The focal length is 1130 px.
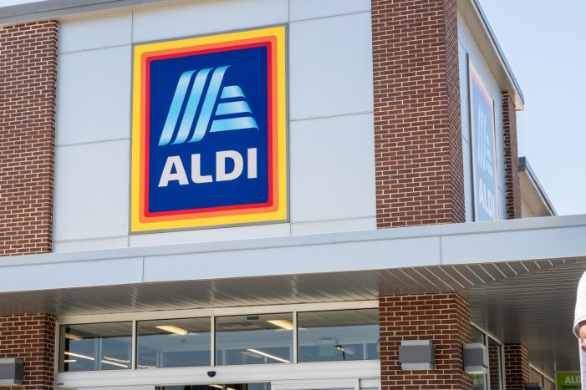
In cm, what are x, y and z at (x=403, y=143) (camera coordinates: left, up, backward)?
(-151, 71, -1552)

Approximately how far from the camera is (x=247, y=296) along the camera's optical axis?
1559cm

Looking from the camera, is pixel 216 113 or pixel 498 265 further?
pixel 216 113

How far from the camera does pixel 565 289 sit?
50.1 feet

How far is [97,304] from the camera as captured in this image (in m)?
16.1

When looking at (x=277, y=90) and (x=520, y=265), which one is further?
(x=277, y=90)

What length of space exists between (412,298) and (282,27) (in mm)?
4377

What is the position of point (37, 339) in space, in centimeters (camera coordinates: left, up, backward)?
(379, -214, -1660)

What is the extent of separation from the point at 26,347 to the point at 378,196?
5.72m

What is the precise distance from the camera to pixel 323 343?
1592cm

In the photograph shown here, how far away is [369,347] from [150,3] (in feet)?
20.0

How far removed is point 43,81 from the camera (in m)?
17.3

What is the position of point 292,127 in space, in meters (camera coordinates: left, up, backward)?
(0.01, 0.96, -16.07)

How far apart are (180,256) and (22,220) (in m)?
3.86

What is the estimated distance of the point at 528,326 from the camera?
18.8 meters

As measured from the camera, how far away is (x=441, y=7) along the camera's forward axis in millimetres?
15736

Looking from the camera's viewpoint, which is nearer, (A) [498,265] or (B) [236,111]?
(A) [498,265]

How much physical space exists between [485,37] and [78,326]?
8033mm

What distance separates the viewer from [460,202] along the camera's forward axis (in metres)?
15.9

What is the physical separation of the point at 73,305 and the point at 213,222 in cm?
233

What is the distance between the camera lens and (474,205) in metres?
16.8
